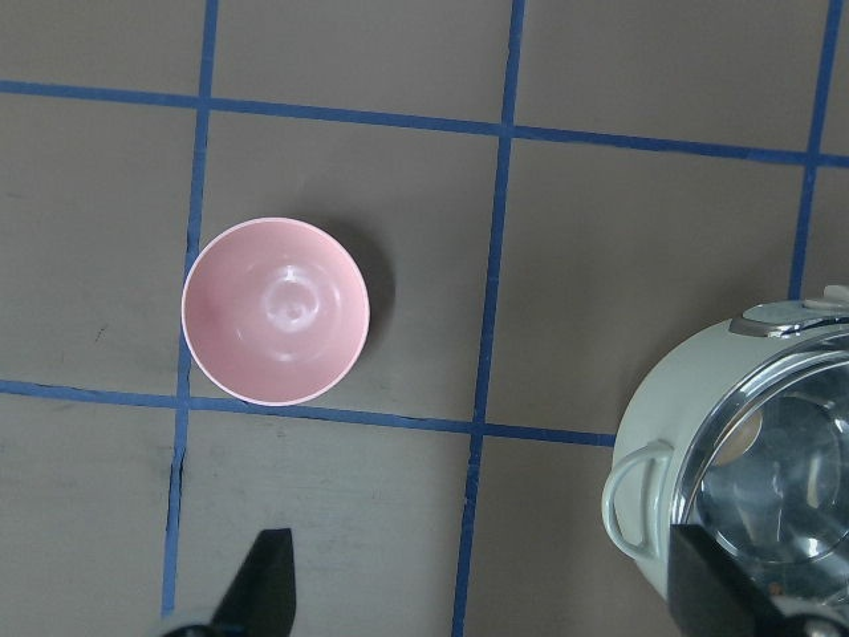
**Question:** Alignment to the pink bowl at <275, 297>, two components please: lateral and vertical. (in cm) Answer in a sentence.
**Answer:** Getting the TCP in line with the pink bowl at <275, 297> takes 13.3 centimeters left and 4.1 centimeters up.

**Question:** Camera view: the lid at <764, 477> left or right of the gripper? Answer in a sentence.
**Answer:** The side of the gripper that the lid at <764, 477> is on is the right.

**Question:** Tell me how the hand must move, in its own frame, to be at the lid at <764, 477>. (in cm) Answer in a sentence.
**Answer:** Move the gripper 23.7 centimeters right, 9.0 centimeters down and 28.6 centimeters forward.

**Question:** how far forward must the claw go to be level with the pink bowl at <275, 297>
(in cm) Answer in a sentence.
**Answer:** The forward offset of the pink bowl at <275, 297> from the gripper's fingertips along the gripper's axis is 32.8 centimeters.

